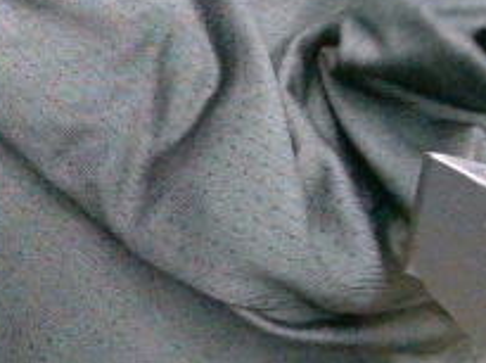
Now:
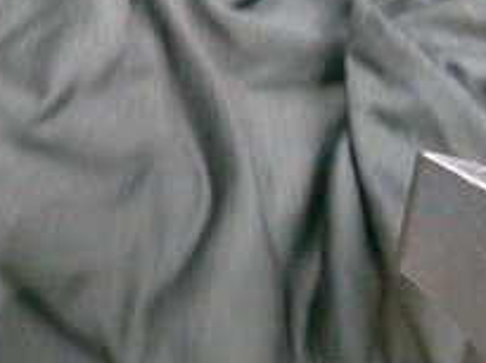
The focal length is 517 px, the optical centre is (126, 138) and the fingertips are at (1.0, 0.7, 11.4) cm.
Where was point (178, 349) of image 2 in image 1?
[177, 207]
